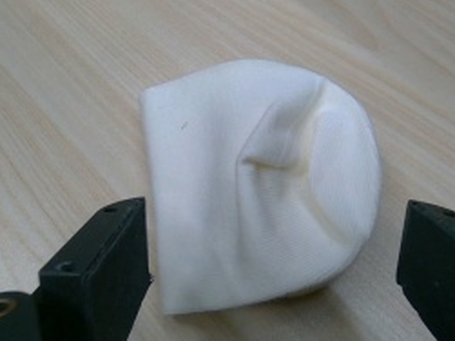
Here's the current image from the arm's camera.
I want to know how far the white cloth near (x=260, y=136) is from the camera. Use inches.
4.7in
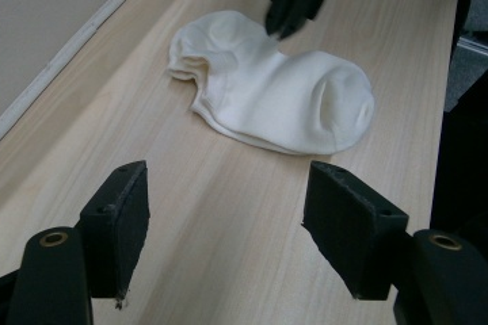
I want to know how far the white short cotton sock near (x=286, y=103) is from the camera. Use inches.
8.5in
